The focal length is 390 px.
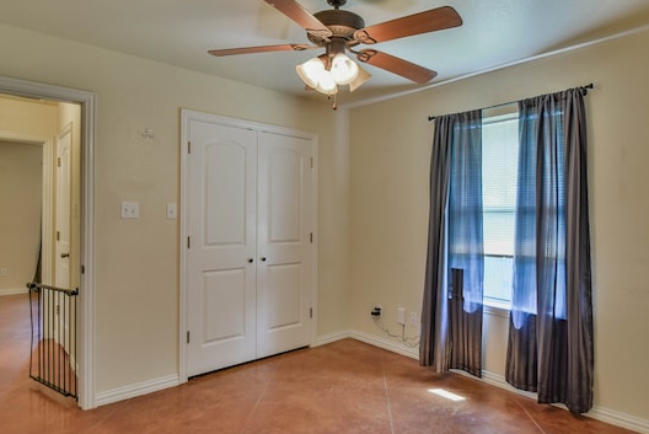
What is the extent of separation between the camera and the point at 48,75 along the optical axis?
2.58 metres

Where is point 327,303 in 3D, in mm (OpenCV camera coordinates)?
(39, 891, 4100)

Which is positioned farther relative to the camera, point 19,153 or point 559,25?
point 19,153

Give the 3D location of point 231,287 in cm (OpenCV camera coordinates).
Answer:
(-79, 60, 342)

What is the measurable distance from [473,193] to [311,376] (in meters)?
1.96

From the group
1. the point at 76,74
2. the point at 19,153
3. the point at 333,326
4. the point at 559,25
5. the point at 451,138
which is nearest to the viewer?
the point at 559,25

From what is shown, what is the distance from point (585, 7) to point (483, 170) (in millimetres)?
1284

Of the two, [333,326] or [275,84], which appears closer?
[275,84]

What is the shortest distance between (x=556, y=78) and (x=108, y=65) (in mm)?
3106

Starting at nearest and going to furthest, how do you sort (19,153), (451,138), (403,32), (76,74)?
(403,32) → (76,74) → (451,138) → (19,153)

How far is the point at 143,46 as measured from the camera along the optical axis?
8.86 ft

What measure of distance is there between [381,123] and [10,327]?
466 centimetres

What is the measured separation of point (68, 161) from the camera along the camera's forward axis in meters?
3.69

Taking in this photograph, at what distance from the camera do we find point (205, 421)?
8.35ft

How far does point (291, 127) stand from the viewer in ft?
12.4

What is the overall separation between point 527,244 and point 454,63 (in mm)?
1421

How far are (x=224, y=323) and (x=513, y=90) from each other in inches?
117

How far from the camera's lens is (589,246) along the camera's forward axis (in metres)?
2.46

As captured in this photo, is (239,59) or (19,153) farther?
(19,153)

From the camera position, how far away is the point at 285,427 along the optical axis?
8.04ft

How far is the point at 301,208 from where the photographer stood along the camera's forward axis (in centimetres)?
389

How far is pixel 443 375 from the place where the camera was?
3202 millimetres

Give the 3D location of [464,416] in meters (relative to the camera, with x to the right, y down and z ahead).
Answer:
(0.92, 1.30, 2.55)
